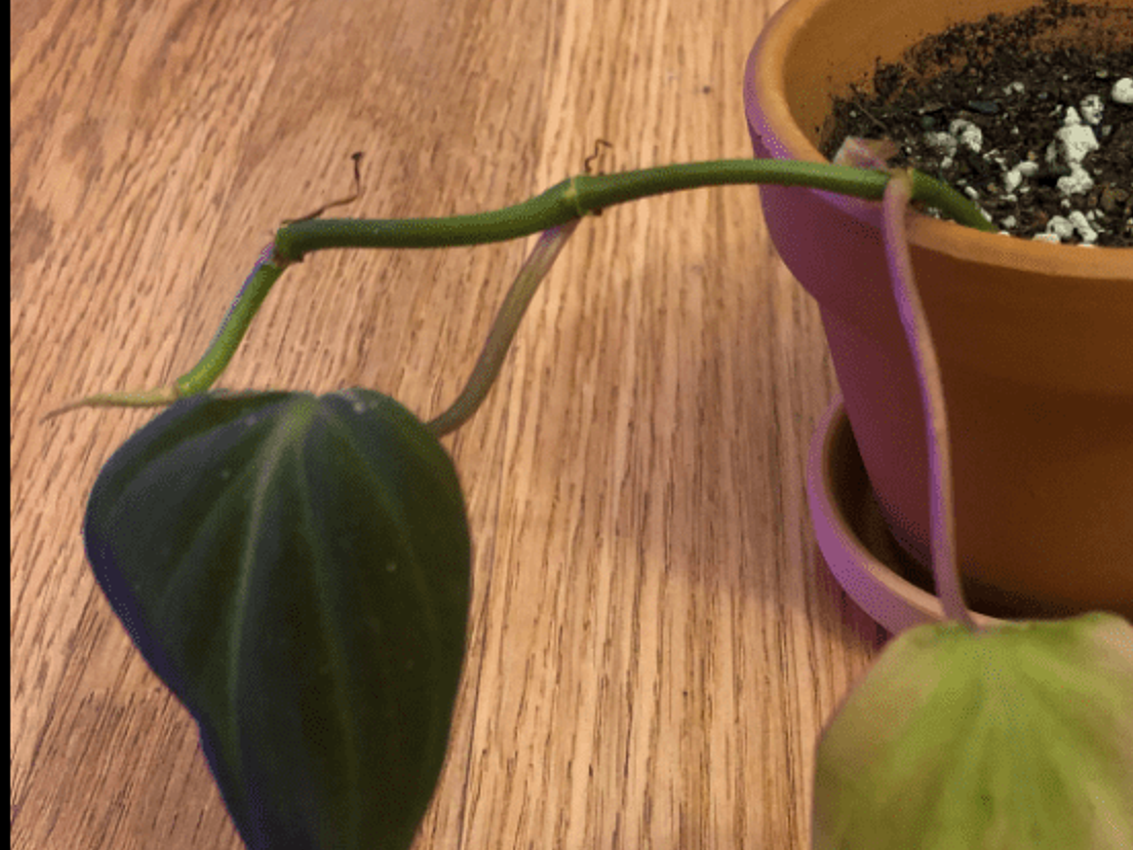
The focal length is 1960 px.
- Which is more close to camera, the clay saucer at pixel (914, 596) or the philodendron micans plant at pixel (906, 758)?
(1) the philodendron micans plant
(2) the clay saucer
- (1)
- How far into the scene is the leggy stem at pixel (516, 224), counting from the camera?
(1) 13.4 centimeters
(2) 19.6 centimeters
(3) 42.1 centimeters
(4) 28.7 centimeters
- (4)
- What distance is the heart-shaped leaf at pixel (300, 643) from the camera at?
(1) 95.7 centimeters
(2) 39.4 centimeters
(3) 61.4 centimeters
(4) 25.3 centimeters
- (4)
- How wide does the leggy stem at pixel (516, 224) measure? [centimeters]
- 0.4 centimeters.
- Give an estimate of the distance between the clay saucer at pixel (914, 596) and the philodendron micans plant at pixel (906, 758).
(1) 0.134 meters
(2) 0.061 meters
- (1)
